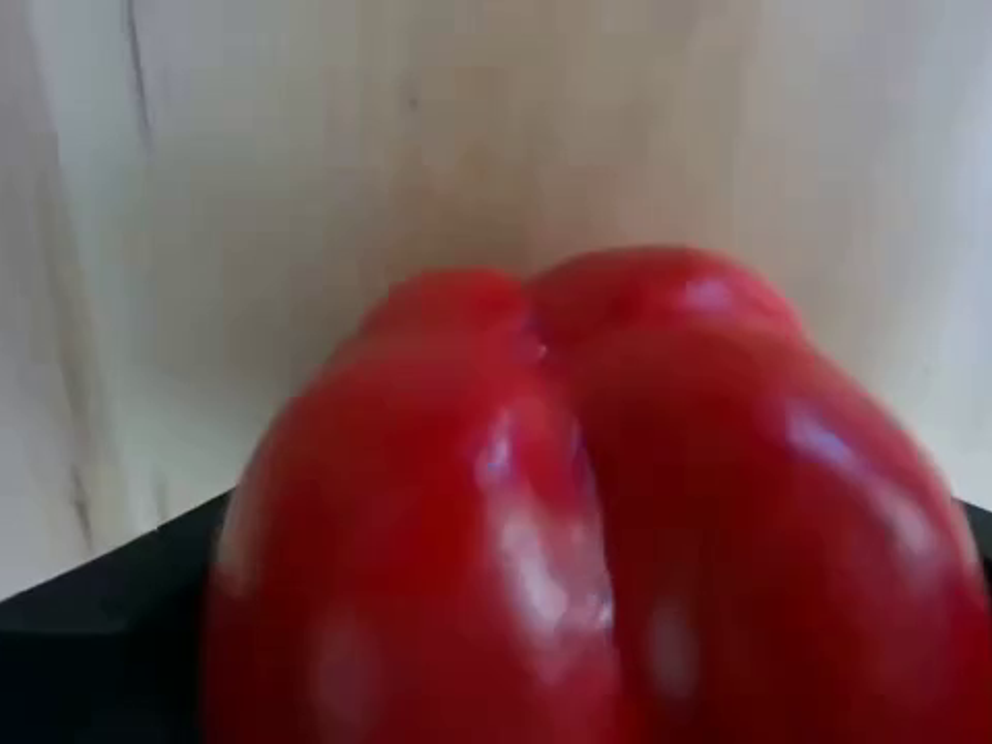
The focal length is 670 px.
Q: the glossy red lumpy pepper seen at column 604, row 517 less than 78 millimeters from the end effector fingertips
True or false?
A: true
